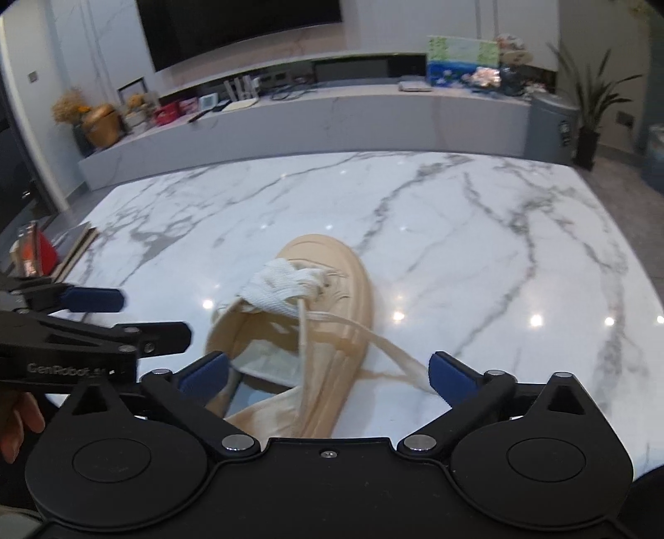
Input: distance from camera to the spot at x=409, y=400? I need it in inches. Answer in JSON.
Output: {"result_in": 9.3}
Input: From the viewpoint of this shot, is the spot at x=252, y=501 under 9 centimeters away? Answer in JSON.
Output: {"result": true}
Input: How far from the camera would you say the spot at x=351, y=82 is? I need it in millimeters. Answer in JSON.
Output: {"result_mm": 1486}
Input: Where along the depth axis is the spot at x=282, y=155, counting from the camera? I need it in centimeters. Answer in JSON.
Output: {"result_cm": 158.8}
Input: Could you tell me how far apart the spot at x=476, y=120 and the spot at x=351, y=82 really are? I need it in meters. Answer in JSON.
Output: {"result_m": 0.720}
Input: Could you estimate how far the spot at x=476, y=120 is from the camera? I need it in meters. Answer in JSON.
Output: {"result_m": 1.228}
